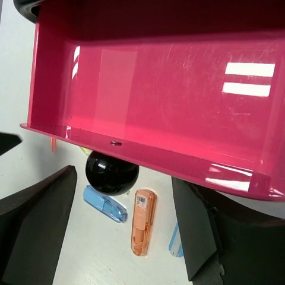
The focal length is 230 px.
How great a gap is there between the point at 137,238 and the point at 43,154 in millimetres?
278

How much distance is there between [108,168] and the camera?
126mm

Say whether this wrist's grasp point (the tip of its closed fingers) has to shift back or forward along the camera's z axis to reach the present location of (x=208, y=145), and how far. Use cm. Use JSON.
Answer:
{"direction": "back", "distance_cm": 3.1}

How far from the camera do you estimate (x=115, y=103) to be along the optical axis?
6.18 inches

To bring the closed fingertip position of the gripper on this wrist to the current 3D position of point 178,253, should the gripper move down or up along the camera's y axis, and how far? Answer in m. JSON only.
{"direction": "down", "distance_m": 0.106}

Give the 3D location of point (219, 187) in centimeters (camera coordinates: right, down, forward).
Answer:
(2.5, 1.5, 7.7)

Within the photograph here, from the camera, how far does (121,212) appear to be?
318 mm

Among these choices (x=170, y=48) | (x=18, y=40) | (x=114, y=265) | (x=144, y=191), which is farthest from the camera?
(x=18, y=40)

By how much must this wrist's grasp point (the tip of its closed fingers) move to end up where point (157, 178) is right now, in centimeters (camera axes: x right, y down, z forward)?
(3.1, 2.6, 14.4)

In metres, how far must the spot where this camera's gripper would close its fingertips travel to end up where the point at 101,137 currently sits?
0.027

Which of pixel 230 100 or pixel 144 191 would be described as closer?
pixel 230 100

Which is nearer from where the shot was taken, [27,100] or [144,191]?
[144,191]

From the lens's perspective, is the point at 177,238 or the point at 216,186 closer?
the point at 216,186

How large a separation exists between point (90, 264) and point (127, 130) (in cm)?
30.3

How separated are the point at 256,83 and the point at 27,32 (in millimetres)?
583

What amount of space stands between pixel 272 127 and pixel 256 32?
42 millimetres

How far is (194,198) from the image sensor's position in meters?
0.100

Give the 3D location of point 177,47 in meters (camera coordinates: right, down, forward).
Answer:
(0.019, -0.052, 0.128)

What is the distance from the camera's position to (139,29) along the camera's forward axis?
0.141m

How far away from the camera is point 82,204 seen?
0.382m

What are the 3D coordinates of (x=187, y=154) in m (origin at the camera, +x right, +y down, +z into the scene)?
(0.024, 0.007, 0.124)

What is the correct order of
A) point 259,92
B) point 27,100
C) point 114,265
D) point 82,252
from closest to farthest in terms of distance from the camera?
point 259,92 < point 114,265 < point 82,252 < point 27,100

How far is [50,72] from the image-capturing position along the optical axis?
0.582 ft

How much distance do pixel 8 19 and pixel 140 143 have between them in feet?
2.203

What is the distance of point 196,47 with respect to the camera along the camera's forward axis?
0.121 metres

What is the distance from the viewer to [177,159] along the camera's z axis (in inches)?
4.36

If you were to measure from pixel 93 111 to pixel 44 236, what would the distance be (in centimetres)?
9.8
